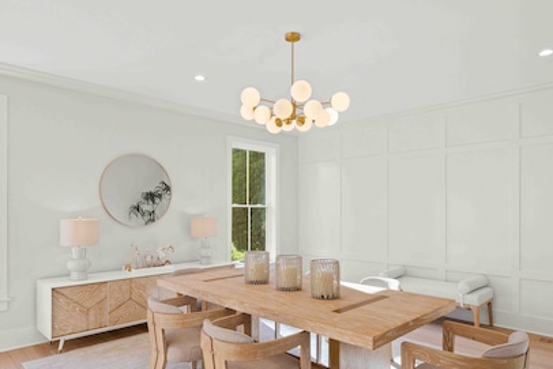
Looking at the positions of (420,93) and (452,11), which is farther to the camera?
(420,93)

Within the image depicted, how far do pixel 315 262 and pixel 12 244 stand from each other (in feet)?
10.2

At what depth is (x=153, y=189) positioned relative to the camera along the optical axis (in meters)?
4.79

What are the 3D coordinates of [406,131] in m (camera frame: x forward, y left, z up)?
(5.32, -1.76, 0.70)

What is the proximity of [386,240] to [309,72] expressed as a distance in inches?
109

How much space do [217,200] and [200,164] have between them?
0.57 meters

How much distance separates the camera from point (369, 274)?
560 centimetres

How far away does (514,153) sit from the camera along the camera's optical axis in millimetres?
4414

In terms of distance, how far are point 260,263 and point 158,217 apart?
2384 millimetres

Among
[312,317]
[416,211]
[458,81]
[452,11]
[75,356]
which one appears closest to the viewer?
[312,317]

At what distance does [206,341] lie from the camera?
2.00 m

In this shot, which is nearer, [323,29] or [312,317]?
[312,317]

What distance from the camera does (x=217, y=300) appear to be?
2.48 m

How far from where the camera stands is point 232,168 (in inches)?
229

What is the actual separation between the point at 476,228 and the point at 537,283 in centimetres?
86

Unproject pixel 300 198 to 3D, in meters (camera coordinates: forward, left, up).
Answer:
(6.60, -0.40, -0.25)

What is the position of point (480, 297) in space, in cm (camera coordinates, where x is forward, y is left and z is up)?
(412, -220, -123)

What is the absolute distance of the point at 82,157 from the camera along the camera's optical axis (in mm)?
4220

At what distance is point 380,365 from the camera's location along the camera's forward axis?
2.55m

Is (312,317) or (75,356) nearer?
(312,317)

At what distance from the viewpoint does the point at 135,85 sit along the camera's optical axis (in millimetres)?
4240

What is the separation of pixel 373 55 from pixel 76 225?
3.19m

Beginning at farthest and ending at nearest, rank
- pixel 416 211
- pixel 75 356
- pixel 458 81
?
pixel 416 211
pixel 458 81
pixel 75 356
